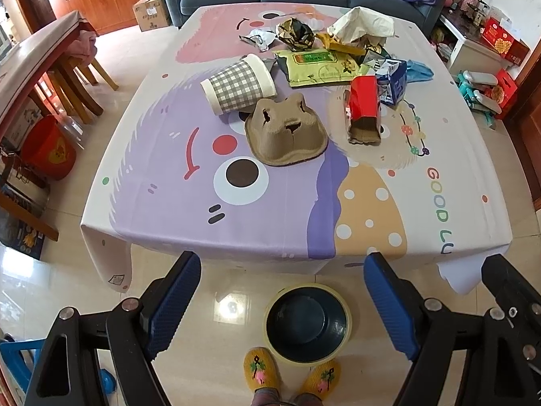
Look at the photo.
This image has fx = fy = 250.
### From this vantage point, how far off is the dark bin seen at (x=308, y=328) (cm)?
74.0 cm

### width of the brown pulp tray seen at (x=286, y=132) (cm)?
10.1 cm

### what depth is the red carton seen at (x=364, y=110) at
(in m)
0.303 m

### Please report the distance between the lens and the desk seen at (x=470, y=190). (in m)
0.299 m

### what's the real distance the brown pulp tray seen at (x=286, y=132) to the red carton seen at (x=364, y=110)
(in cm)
10.9 cm

